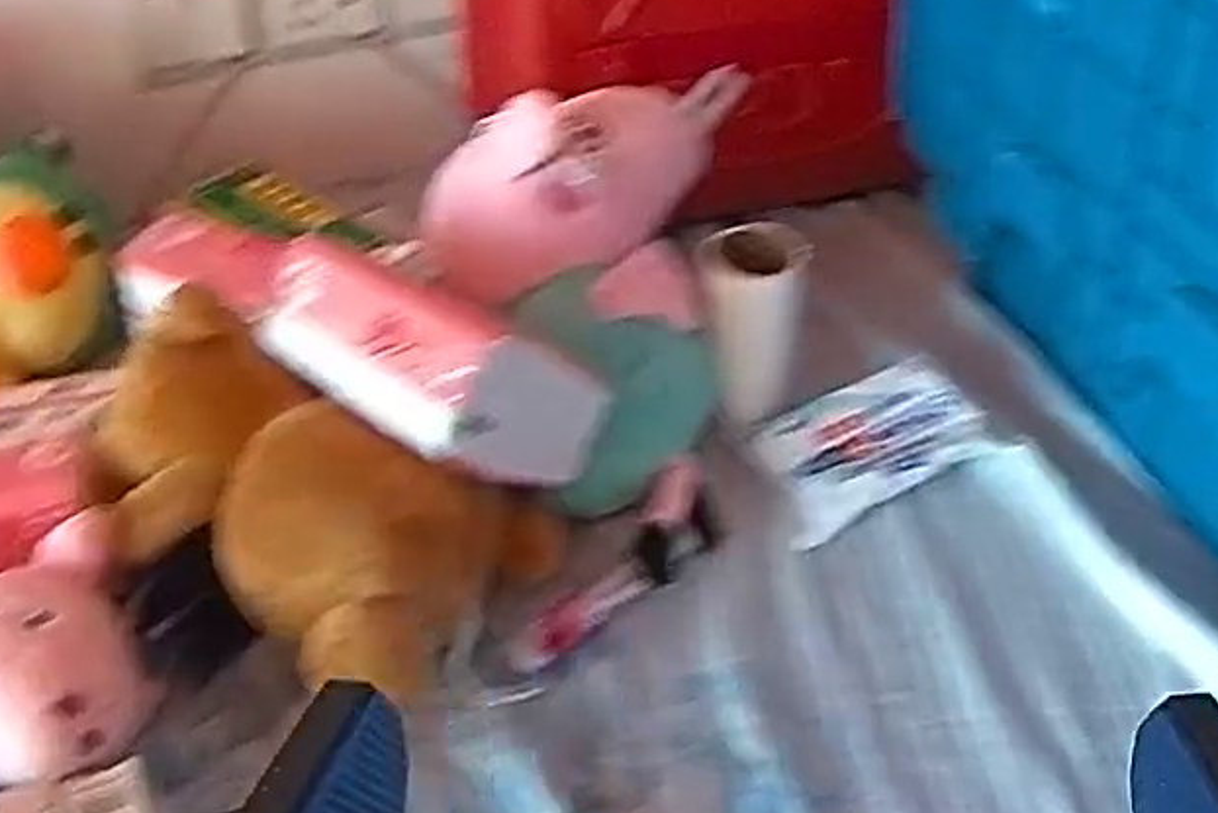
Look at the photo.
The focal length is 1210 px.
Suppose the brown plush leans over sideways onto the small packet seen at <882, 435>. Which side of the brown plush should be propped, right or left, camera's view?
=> right
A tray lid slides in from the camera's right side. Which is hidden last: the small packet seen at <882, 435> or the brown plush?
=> the brown plush
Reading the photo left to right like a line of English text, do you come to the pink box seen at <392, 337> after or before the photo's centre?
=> before
